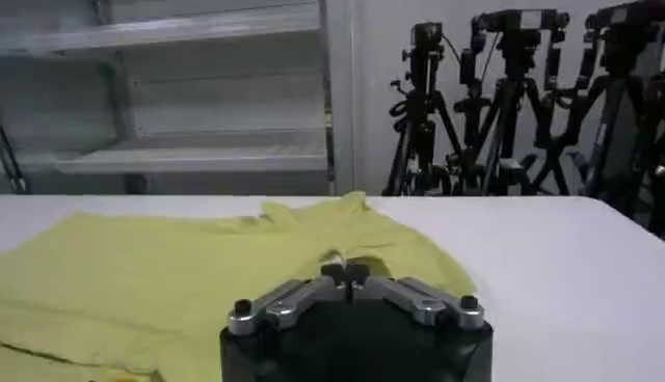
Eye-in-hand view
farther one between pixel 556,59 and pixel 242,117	Pixel 242,117
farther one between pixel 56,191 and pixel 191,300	Pixel 56,191
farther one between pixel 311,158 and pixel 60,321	Pixel 311,158
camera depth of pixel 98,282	0.335 metres
